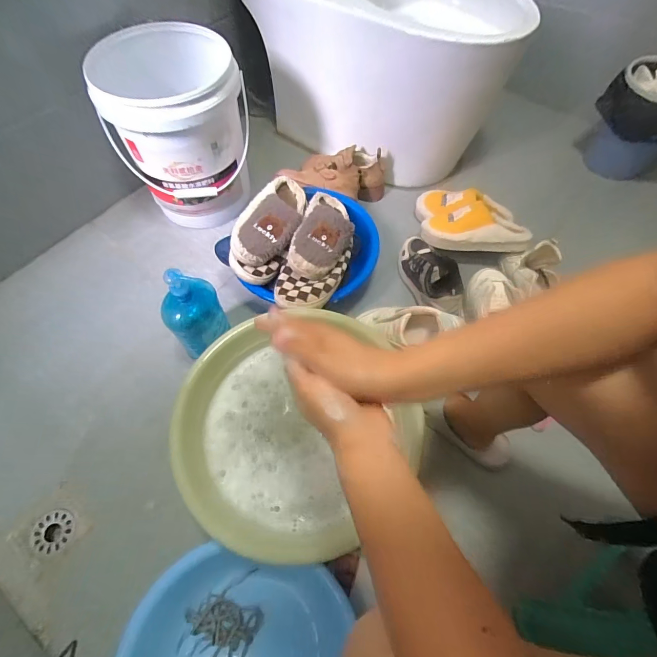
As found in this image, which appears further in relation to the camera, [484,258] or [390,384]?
[484,258]

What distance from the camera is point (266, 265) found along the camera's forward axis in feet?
2.576

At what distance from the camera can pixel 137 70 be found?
2.515 ft

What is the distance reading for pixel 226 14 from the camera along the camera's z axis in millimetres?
1122

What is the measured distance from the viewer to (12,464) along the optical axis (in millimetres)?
709

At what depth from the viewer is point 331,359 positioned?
0.999 ft

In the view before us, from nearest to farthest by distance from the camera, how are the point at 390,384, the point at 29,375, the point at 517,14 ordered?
the point at 390,384 → the point at 29,375 → the point at 517,14

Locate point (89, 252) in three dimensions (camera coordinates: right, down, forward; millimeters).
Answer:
(-588, -186, 914)

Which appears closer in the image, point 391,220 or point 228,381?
point 228,381

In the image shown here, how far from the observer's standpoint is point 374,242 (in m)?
0.865

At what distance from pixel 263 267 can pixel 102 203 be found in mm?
549

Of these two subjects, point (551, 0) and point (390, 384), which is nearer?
point (390, 384)

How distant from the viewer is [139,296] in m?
0.892

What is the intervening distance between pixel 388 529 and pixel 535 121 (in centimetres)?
127.1

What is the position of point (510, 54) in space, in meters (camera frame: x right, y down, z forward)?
(0.371, -0.560, 0.756)

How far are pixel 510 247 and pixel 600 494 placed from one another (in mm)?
529

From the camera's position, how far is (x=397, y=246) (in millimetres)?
973

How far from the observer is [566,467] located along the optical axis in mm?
679

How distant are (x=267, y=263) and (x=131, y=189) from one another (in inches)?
20.27

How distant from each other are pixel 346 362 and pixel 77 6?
1.427m

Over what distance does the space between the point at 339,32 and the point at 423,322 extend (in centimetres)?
63.3

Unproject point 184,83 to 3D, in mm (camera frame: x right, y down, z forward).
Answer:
(-315, -536, 813)

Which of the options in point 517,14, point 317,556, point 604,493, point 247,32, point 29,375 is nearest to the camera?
point 317,556
